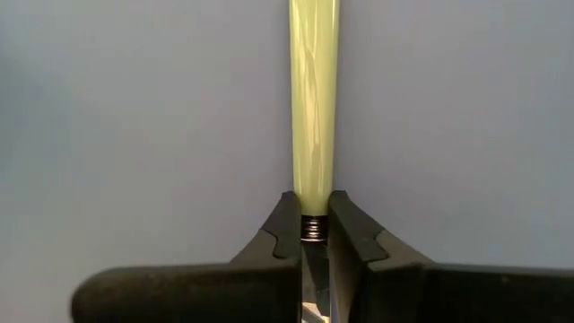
Q1. distance between pixel column 186, row 148 and pixel column 194, row 13? Measure in mm.
A1. Approximately 58 millimetres.

Q2. what's the real distance pixel column 512, row 149 to pixel column 403, row 163
Measure in mm.
A2. Approximately 39 millimetres.

Q3. Tell me the distance from the camera to pixel column 395, row 248. Measure in mm.
A3. Approximately 64 millimetres.

Q4. What's the z-distance of pixel column 476, row 105 from the camera? Measure in mm.
A4. Approximately 107 millimetres.

